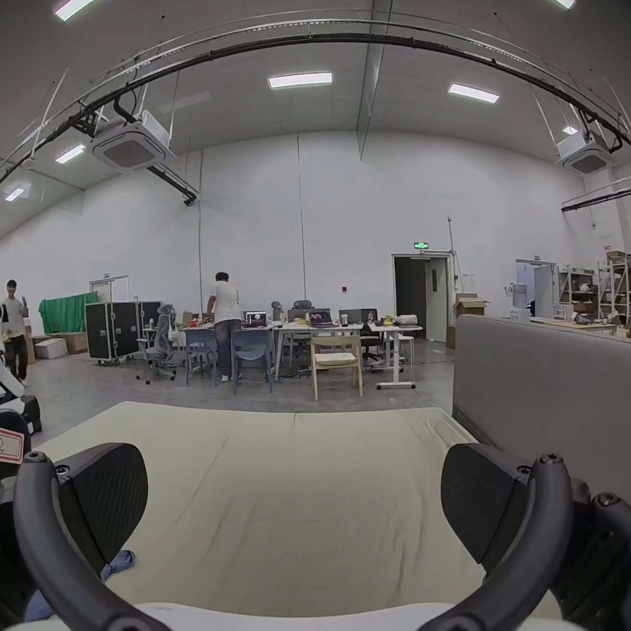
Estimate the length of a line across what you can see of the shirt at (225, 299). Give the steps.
Physical size ~ 56.3 cm
Edges: (223, 281), (228, 319)
Apparent size = sqrt((228 - 223)**2 + (319 - 281)**2) = 38 px
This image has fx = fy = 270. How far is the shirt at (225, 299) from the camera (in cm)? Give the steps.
Depth = focal length * physical size / apparent size = 270 * 56.3 / 38 = 400.0 cm
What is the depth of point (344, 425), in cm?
121.4
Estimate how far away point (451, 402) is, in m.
2.43
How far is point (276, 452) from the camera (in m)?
0.99
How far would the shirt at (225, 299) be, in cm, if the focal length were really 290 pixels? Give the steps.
Depth = focal length * physical size / apparent size = 290 * 56.3 / 38 = 429.7 cm
